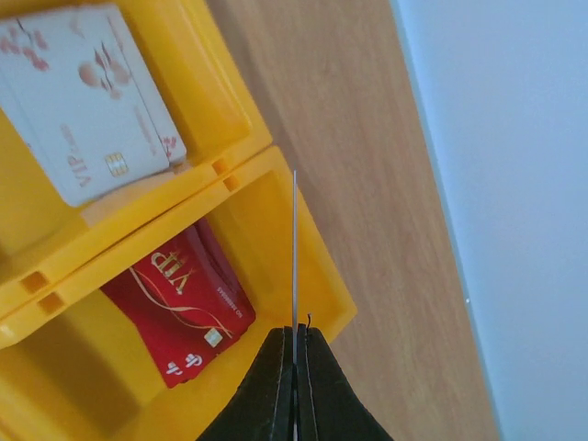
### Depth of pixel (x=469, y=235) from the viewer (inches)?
17.5 in.

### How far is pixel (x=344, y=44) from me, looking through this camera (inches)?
12.7 in.

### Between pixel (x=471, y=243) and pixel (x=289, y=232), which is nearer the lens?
Pixel (x=289, y=232).

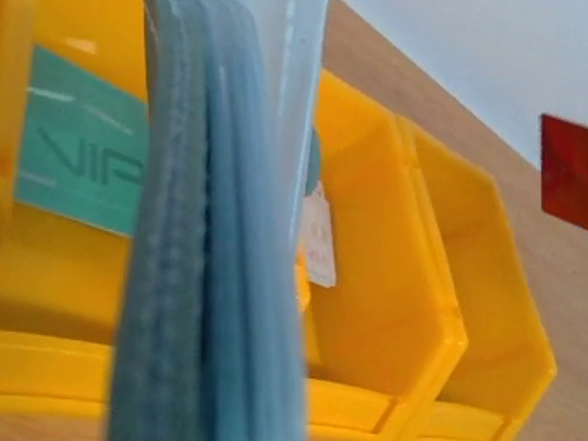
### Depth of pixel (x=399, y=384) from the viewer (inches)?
13.5 in.

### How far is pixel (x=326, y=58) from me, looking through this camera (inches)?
21.8 in.

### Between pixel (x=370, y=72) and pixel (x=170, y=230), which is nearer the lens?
Pixel (x=170, y=230).

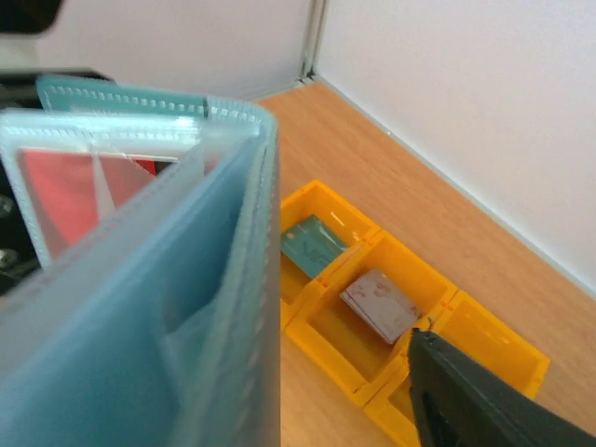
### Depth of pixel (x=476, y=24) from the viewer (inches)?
21.9 in.

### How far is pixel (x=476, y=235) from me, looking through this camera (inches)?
24.1 in.

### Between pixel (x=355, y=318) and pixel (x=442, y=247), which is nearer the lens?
Pixel (x=355, y=318).

